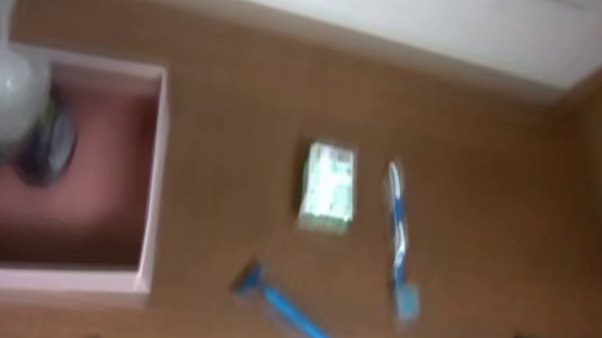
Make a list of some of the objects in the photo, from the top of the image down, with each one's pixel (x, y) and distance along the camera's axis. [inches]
1. small green white box: [328, 195]; 17.4 in
2. blue toothbrush: [405, 295]; 17.5 in

